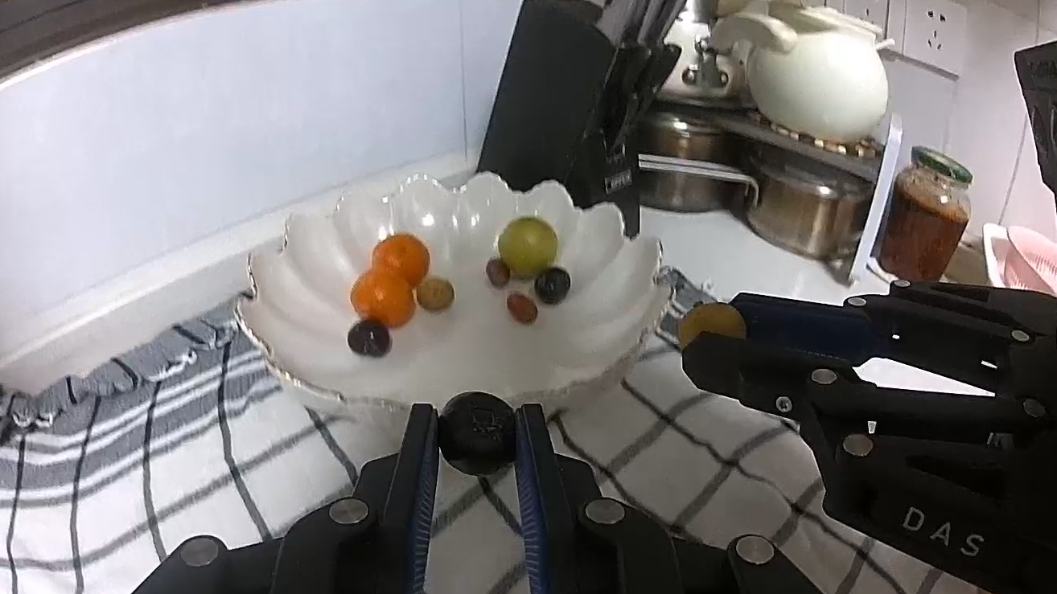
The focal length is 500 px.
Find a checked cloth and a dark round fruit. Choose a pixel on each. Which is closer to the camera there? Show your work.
Checked cloth: at (125, 436), depth: about 26.9 cm
Dark round fruit: at (479, 426), depth: about 11.8 cm
Comparison: 11.8 < 26.9
Answer: dark round fruit
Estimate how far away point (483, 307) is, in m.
0.38
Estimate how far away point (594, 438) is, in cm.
27.6
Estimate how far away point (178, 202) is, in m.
0.35
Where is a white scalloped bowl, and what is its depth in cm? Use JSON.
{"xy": [586, 342], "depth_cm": 32.9}
